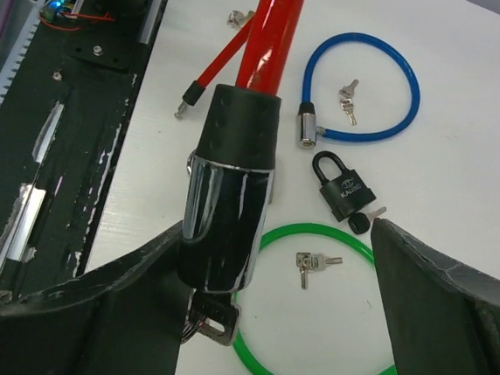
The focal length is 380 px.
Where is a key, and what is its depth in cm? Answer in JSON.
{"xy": [359, 221], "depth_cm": 46.7}
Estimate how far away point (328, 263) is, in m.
0.44
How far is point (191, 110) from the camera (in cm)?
45.5
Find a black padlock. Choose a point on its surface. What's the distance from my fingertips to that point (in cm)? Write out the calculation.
Where the fingertips would meet: pixel (285, 226), depth ~ 15.0 cm
Black padlock: pixel (346, 191), depth ~ 45.5 cm
Ahead = object depth - fingertip depth = 45.5 - 15.0 = 30.5 cm
Right of the fingertips ~ 7.0 cm
Down from the fingertips ~ -0.7 cm
Distance = sqrt(ahead**2 + right**2 + down**2) = sqrt(30.5**2 + 7.0**2 + (-0.7)**2) = 31.3 cm
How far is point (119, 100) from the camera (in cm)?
42.7
